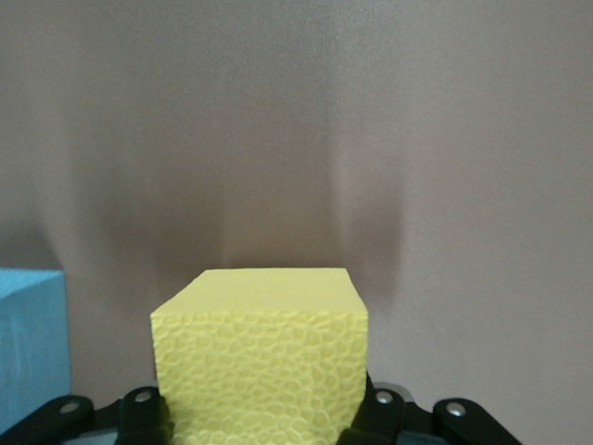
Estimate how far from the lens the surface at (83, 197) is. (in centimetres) 17.0cm.
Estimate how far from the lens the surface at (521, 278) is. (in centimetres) 17.2cm.
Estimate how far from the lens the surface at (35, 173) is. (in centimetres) 16.9cm.
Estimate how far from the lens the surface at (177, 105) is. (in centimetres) 16.5cm.
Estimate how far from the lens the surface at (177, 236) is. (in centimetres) 17.1cm.
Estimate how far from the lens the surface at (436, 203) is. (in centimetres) 16.8cm.
